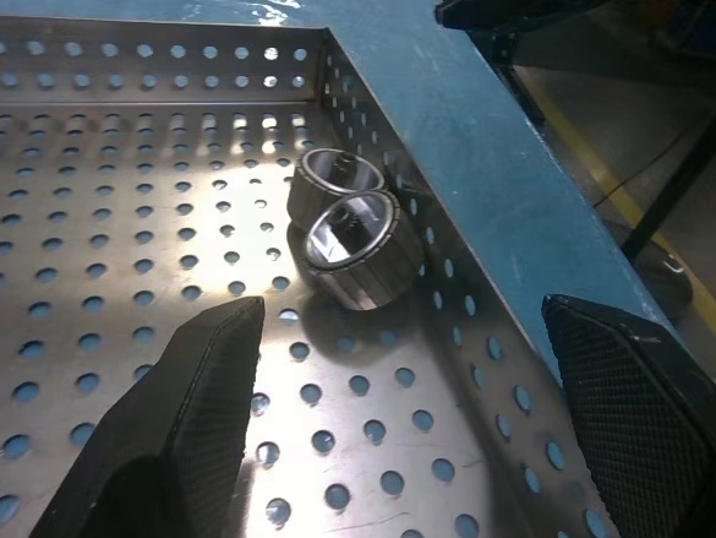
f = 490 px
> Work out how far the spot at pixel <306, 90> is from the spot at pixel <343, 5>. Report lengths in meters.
0.139
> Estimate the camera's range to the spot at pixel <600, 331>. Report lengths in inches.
3.3
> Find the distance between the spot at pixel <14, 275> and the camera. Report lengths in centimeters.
14.9
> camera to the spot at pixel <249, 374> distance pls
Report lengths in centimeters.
9.2
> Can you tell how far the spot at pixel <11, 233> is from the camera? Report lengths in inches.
6.3
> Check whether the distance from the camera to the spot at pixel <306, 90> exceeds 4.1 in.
yes
